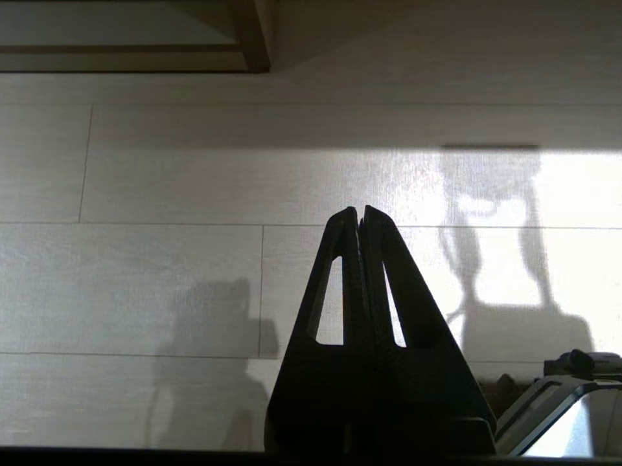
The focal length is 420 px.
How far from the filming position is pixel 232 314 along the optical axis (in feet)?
2.01

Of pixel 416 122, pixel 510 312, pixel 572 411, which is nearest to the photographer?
pixel 572 411

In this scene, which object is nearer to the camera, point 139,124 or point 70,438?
point 70,438

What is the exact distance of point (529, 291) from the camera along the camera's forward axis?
596 mm

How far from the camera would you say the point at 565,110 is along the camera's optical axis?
63.5 centimetres

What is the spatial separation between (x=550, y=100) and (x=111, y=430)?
2.652 ft

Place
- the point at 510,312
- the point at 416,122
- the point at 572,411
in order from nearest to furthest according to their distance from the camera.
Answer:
the point at 572,411
the point at 510,312
the point at 416,122

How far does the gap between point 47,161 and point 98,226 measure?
0.451 feet

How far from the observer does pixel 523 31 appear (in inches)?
26.03

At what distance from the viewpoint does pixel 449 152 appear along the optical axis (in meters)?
0.64

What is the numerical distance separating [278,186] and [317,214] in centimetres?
7.3

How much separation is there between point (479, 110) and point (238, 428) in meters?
0.59

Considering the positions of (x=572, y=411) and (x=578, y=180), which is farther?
(x=578, y=180)

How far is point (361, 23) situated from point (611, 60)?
0.39m

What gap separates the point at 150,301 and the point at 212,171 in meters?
0.21

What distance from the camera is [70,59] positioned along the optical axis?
2.144ft

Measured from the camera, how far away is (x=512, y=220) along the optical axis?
0.61 metres

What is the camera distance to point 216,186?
2.125 feet

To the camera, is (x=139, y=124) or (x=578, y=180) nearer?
(x=578, y=180)

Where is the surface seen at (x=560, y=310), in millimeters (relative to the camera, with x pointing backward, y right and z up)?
(-590, 356, -110)

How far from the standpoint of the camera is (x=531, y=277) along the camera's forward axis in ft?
1.97

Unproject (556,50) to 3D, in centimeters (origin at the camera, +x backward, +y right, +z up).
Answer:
(-65.2, 38.5, 28.6)

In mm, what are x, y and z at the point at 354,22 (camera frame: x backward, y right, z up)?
(-682, 70, 339)
